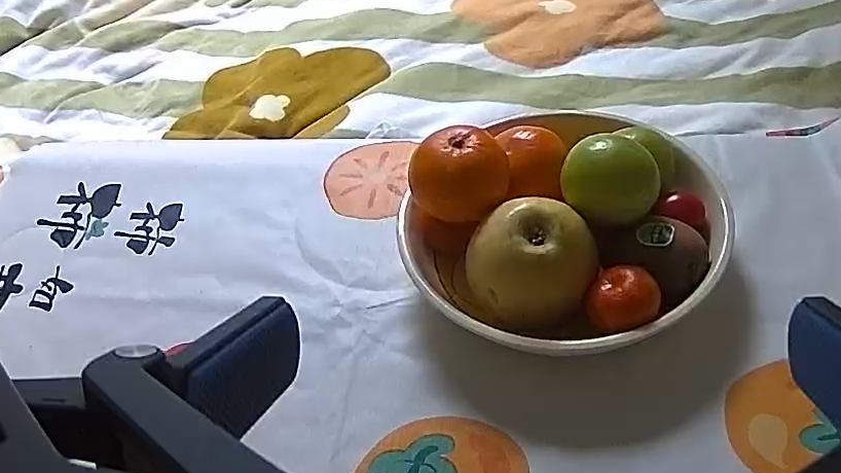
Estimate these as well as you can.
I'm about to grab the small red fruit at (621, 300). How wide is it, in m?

0.041

